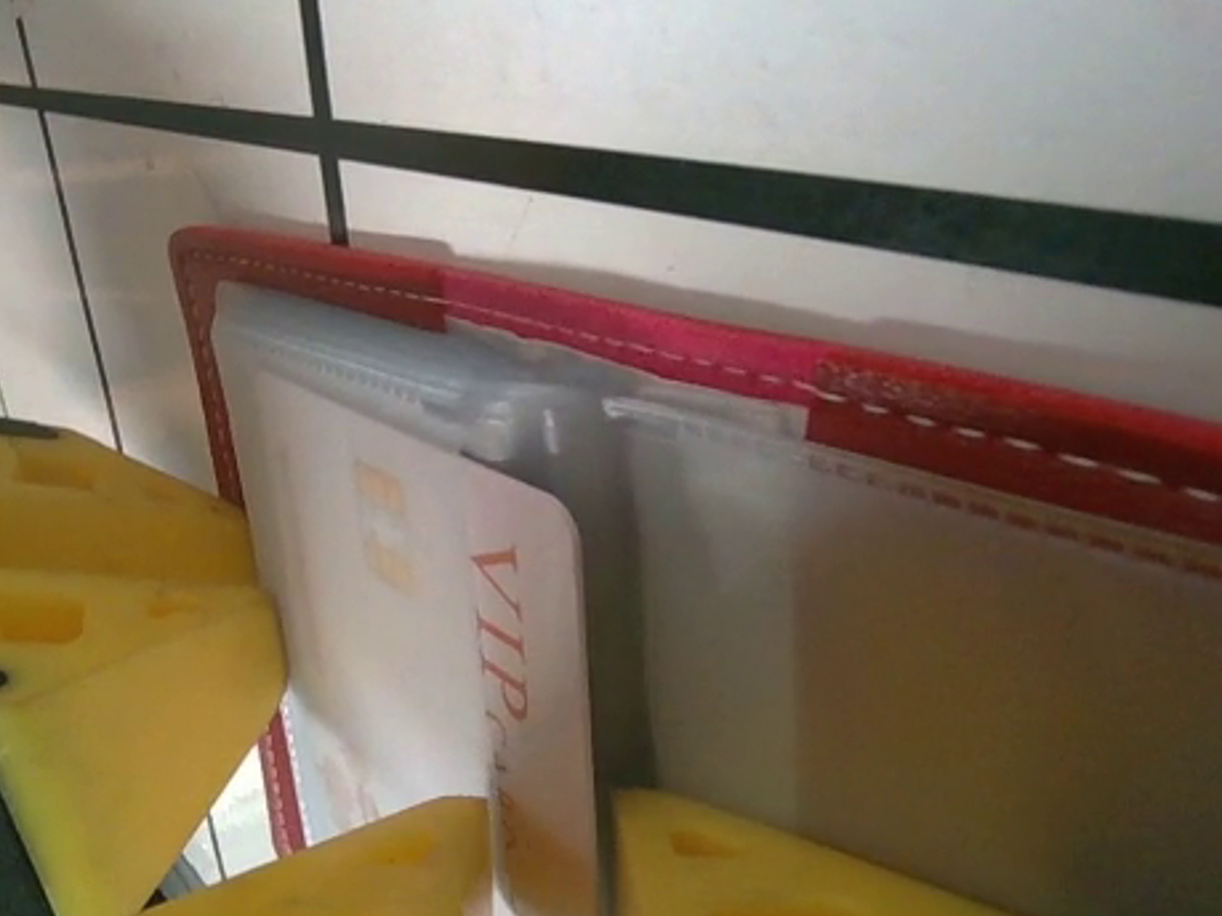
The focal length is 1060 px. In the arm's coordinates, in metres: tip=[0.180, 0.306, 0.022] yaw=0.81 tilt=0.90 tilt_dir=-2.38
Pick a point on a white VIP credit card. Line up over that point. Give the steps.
White VIP credit card: pixel (533, 608)
Going straight down, the gripper lands at: (549, 846)
Gap right in the picture ≈ 0.002 m
Gap up in the picture ≈ 0.027 m
Picture right, in the arm's axes = (cos(yaw), sin(yaw)) = (cos(0.81), sin(0.81)) = (0.689, 0.724)
Picture up, in the arm's axes = (-sin(yaw), cos(yaw)) = (-0.724, 0.689)
Move = gap right · picture right + gap up · picture up = 0.002 · (0.689, 0.724) + 0.027 · (-0.724, 0.689) = (-0.018, 0.020) m
Target = tip + move = (0.180, 0.306) + (-0.018, 0.020) = (0.162, 0.326) m
Distance to move = √((-0.018)² + 0.020²) = 0.027 m
Lined up before the move (within 0.02 m)? 0.027 ≥ 0.02, so no
